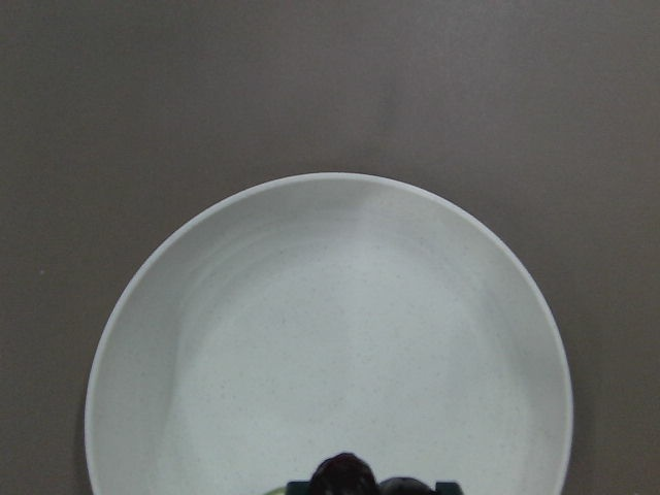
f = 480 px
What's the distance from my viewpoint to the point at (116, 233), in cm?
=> 20.1 centimeters
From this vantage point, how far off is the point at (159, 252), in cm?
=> 17.5 centimeters
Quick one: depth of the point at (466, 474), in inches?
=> 8.0 inches
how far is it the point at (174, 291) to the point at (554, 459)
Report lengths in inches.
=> 6.7 inches
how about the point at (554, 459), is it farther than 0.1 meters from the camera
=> yes
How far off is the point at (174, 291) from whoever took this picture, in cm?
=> 18.6 centimeters
